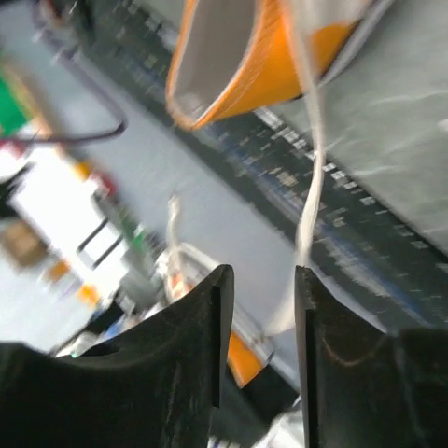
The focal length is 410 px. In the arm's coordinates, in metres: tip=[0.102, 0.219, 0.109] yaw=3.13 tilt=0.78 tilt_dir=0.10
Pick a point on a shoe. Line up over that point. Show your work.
Shoe: pixel (248, 67)
Where the gripper would land: (418, 138)
Error right in the picture ≈ -0.049 m
Error up in the picture ≈ 0.042 m
Picture right, in the arm's axes = (cos(yaw), sin(yaw)) = (cos(3.13), sin(3.13)) = (-1.000, 0.012)
Picture up, in the arm's axes = (-sin(yaw), cos(yaw)) = (-0.012, -1.000)
Move = error right · picture right + error up · picture up = -0.049 · (-1.000, 0.012) + 0.042 · (-0.012, -1.000) = (0.048, -0.043) m
Target = tip + move = (0.102, 0.219) + (0.048, -0.043) = (0.150, 0.176) m
Distance to move = √(0.048² + (-0.043)²) = 0.064 m
Lined up to begin with (within 0.02 m)? 0.064 ≥ 0.02, so no
